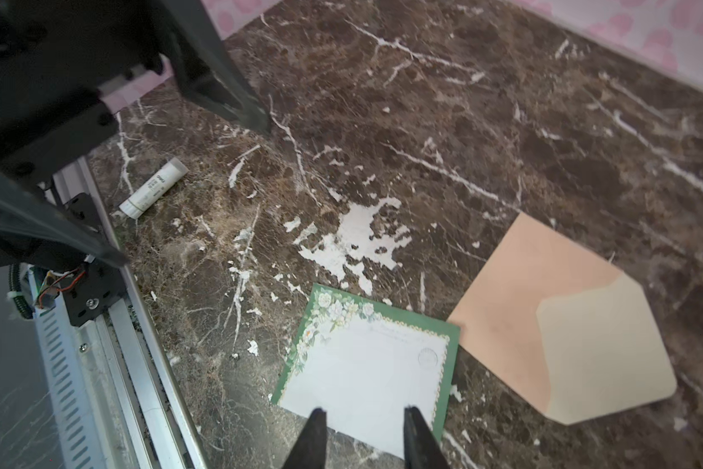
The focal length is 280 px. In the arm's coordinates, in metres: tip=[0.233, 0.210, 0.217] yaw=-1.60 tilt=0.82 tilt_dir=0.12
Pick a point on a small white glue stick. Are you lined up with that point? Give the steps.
Small white glue stick: pixel (154, 187)
Going straight down, the gripper lands at: (395, 361)
Gap right in the picture ~ -0.333 m
Gap up in the picture ~ 0.217 m
Picture right, in the arm's axes = (cos(yaw), sin(yaw)) = (cos(-1.60), sin(-1.60)) = (-0.029, -1.000)
Picture up, in the arm's axes = (-sin(yaw), cos(yaw)) = (1.000, -0.029)
Move = gap right * picture right + gap up * picture up = -0.333 * (-0.029, -1.000) + 0.217 * (1.000, -0.029) = (0.227, 0.327) m
Target = tip + move = (0.233, 0.210) + (0.227, 0.327) = (0.460, 0.537) m
Length of the move = sqrt(0.227**2 + 0.327**2) = 0.398 m
Lined up (within 0.02 m)? 0.398 >= 0.02, so no
